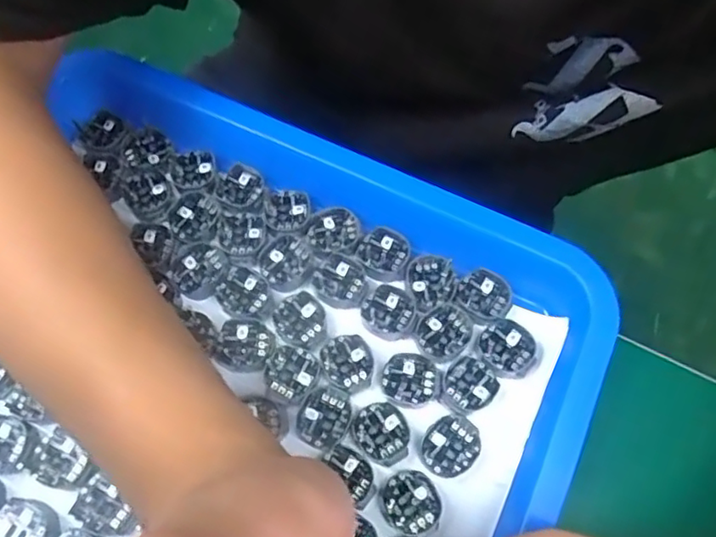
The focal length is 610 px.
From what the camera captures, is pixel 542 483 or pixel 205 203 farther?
pixel 205 203

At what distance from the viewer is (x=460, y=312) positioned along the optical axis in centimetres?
30.8

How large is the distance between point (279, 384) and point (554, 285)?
0.472 ft

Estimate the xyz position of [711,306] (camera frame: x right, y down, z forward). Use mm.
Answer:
(624, 67, 1070)

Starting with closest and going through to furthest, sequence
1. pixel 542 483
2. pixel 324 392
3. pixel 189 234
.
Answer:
pixel 542 483 → pixel 324 392 → pixel 189 234

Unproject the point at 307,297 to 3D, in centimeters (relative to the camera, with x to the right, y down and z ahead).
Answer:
(-2.6, 1.5, 31.0)

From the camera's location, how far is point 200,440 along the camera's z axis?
0.17 metres

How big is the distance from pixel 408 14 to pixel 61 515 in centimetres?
28.2

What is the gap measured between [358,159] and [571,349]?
150mm

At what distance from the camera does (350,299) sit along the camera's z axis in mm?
311

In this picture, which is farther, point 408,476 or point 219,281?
point 219,281

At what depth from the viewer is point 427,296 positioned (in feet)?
1.02

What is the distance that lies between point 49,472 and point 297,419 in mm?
113

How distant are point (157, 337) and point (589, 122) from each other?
0.22 meters

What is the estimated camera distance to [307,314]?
30.6 centimetres

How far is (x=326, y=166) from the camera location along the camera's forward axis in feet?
1.10

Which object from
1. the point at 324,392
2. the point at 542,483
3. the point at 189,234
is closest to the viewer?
the point at 542,483

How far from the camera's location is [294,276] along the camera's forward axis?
31.4cm

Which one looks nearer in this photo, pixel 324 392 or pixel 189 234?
pixel 324 392

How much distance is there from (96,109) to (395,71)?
0.17 m

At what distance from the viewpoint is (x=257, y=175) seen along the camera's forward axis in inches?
13.16

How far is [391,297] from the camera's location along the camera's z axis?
12.22 inches

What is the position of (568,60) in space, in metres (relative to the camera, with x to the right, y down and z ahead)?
(0.098, -0.096, 0.281)
